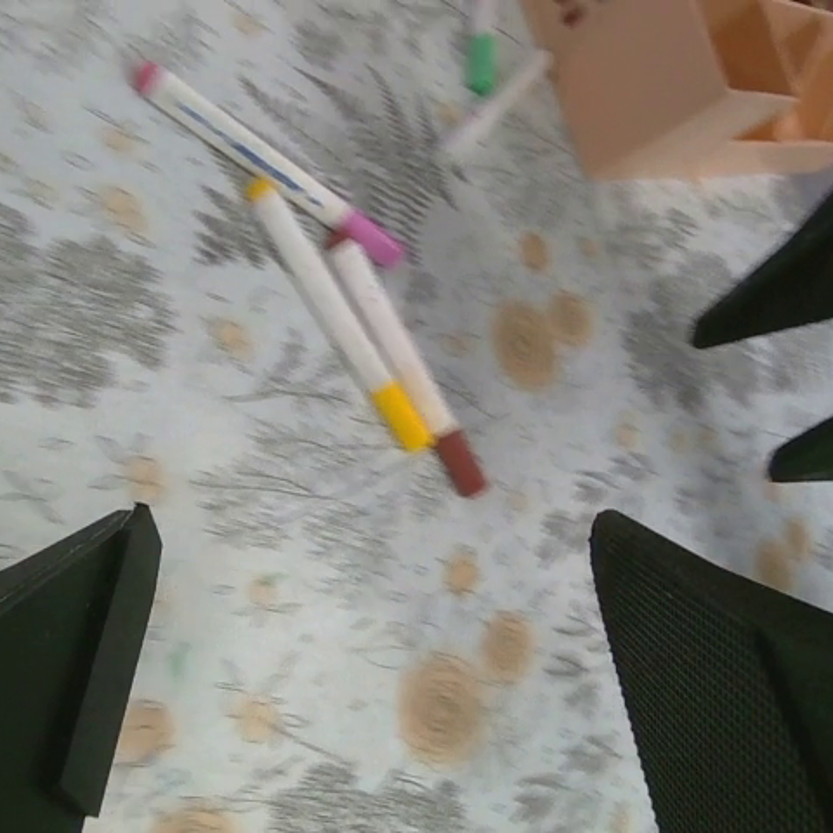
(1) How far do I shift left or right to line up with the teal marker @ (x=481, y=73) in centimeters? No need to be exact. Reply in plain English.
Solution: The side-to-side move that centers the gripper on the teal marker @ (x=481, y=73) is 5 cm to the right.
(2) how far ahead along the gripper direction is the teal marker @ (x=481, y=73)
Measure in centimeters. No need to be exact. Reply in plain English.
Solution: In the gripper's forward direction, the gap from the tips to the teal marker @ (x=481, y=73) measures 31 cm.
